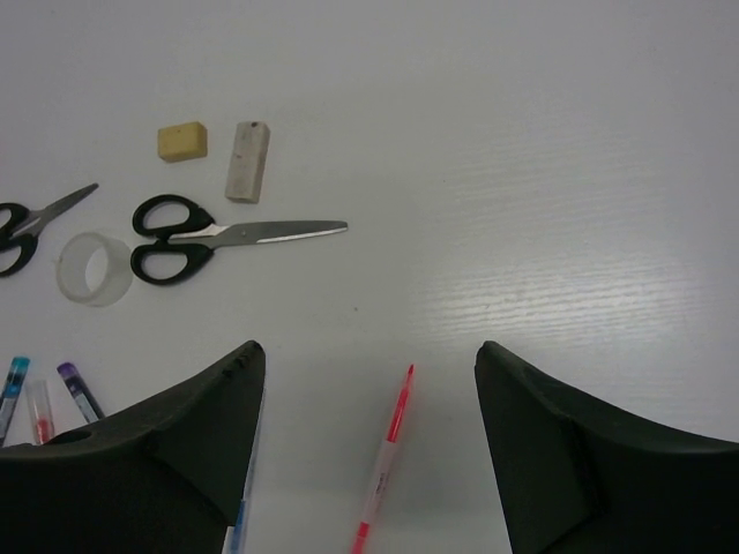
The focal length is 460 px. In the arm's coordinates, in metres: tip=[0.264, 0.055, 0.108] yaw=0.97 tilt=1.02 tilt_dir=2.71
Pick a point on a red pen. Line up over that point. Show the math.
Red pen: at (388, 449)
Spot straight below the gripper: (427, 352)
Offset right in the picture ≈ -0.023 m
Offset up in the picture ≈ -0.056 m
Picture right, in the arm's axes = (cos(yaw), sin(yaw)) = (cos(0.97), sin(0.97)) = (0.565, 0.825)
Picture up, in the arm's axes = (-sin(yaw), cos(yaw)) = (-0.825, 0.565)
Move = offset right * picture right + offset up * picture up = -0.023 * (0.565, 0.825) + (-0.056) * (-0.825, 0.565) = (0.033, -0.051) m
Goal = tip + move = (0.264, 0.055) + (0.033, -0.051) = (0.297, 0.004) m
Length of the move = sqrt(0.033^2 + (-0.051)^2) = 0.061 m
Lined up already (within 0.02 m)? 0.061 >= 0.02, so no
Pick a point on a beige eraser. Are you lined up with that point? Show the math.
Beige eraser: at (252, 133)
Spot straight below the gripper: (427, 352)
Offset right in the picture ≈ -0.112 m
Offset up in the picture ≈ 0.145 m
Picture right, in the arm's axes = (cos(yaw), sin(yaw)) = (cos(0.97), sin(0.97)) = (0.565, 0.825)
Picture up, in the arm's axes = (-sin(yaw), cos(yaw)) = (-0.825, 0.565)
Move = offset right * picture right + offset up * picture up = -0.112 * (0.565, 0.825) + 0.145 * (-0.825, 0.565) = (-0.183, -0.010) m
Goal = tip + move = (0.264, 0.055) + (-0.183, -0.010) = (0.081, 0.045) m
Length of the move = sqrt((-0.183)^2 + (-0.010)^2) = 0.183 m
Lined up (within 0.02 m)? 0.183 >= 0.02, so no
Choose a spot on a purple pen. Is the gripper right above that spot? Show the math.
Purple pen: at (81, 392)
Spot straight below the gripper: (427, 352)
Offset right in the picture ≈ -0.242 m
Offset up in the picture ≈ -0.028 m
Picture right, in the arm's axes = (cos(yaw), sin(yaw)) = (cos(0.97), sin(0.97)) = (0.565, 0.825)
Picture up, in the arm's axes = (-sin(yaw), cos(yaw)) = (-0.825, 0.565)
Move = offset right * picture right + offset up * picture up = -0.242 * (0.565, 0.825) + (-0.028) * (-0.825, 0.565) = (-0.114, -0.215) m
Goal = tip + move = (0.264, 0.055) + (-0.114, -0.215) = (0.150, -0.160) m
Length of the move = sqrt((-0.114)^2 + (-0.215)^2) = 0.243 m
Lined up (within 0.02 m)? 0.243 >= 0.02, so no
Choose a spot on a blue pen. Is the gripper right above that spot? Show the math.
Blue pen: at (19, 368)
Spot straight below the gripper: (427, 352)
Offset right in the picture ≈ -0.302 m
Offset up in the picture ≈ -0.011 m
Picture right, in the arm's axes = (cos(yaw), sin(yaw)) = (cos(0.97), sin(0.97)) = (0.565, 0.825)
Picture up, in the arm's axes = (-sin(yaw), cos(yaw)) = (-0.825, 0.565)
Move = offset right * picture right + offset up * picture up = -0.302 * (0.565, 0.825) + (-0.011) * (-0.825, 0.565) = (-0.162, -0.255) m
Goal = tip + move = (0.264, 0.055) + (-0.162, -0.255) = (0.102, -0.200) m
Length of the move = sqrt((-0.162)^2 + (-0.255)^2) = 0.302 m
Lined up (within 0.02 m)? 0.302 >= 0.02, so no
